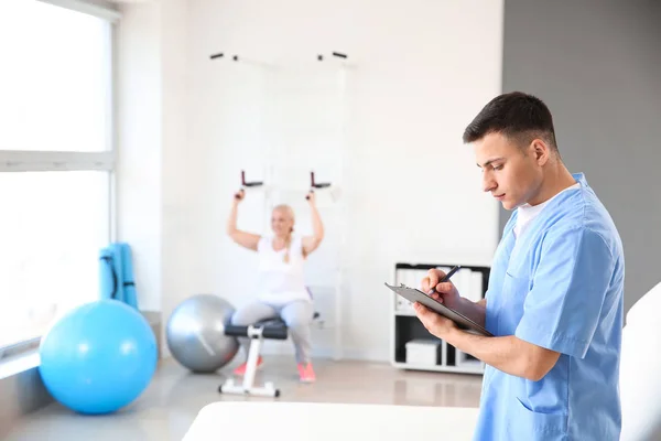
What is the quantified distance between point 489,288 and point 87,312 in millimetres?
2810

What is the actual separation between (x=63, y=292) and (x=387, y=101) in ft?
7.95

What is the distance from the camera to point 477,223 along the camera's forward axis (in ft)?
18.6

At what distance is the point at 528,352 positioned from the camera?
5.67 feet

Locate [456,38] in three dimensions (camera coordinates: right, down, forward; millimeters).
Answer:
(830, -1200, 5629)

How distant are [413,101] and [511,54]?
704mm

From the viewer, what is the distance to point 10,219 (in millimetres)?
4570

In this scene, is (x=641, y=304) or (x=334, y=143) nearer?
(x=641, y=304)

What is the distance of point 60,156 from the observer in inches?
198

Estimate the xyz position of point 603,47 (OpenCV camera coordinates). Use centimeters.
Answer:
(172, -108, 538)

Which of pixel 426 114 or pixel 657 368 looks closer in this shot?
pixel 657 368

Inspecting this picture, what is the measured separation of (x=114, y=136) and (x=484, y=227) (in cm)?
253

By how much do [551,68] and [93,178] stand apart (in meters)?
3.03

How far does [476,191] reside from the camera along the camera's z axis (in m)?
5.63

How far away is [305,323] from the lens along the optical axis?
525 centimetres

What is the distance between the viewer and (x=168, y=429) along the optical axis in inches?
166

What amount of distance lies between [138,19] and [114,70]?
0.37m

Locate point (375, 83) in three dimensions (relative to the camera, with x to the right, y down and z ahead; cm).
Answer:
(30, -93, 577)

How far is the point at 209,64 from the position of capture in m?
5.99

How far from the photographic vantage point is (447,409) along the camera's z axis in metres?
2.66

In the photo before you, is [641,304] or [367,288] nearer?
[641,304]
